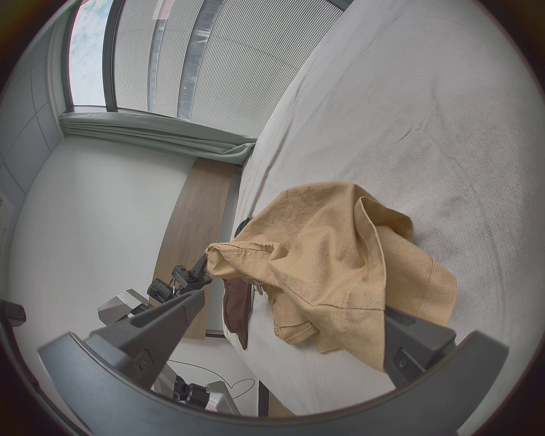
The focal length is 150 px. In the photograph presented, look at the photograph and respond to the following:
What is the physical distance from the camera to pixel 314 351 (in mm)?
186

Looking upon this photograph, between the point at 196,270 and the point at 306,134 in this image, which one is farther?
the point at 306,134

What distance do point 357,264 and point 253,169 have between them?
952mm

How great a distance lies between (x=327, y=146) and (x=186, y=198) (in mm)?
1136

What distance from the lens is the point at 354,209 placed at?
118 mm

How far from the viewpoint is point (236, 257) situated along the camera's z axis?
27.3 cm

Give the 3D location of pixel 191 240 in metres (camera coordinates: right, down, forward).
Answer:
(-0.580, 0.163, 0.963)

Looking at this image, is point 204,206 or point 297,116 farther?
point 204,206

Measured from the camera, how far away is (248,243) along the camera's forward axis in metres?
0.281

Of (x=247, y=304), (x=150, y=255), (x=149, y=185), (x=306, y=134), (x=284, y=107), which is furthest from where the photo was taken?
(x=149, y=185)

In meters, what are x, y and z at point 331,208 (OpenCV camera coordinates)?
(0.060, -0.010, 0.142)

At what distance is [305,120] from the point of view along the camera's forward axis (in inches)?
16.48

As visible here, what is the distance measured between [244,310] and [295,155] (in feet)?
1.740

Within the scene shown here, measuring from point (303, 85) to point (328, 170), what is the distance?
1.903ft

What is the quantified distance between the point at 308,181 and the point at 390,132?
196 millimetres

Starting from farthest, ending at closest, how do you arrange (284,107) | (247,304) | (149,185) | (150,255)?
(149,185)
(150,255)
(284,107)
(247,304)

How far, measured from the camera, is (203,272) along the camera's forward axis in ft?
1.112

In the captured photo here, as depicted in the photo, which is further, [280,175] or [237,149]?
[237,149]

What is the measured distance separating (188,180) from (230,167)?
0.431 metres

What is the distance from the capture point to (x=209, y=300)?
85.7cm

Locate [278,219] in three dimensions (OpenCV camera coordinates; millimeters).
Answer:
(12, 3, 257)

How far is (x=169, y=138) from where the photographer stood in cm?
102.7

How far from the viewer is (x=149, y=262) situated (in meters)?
0.806
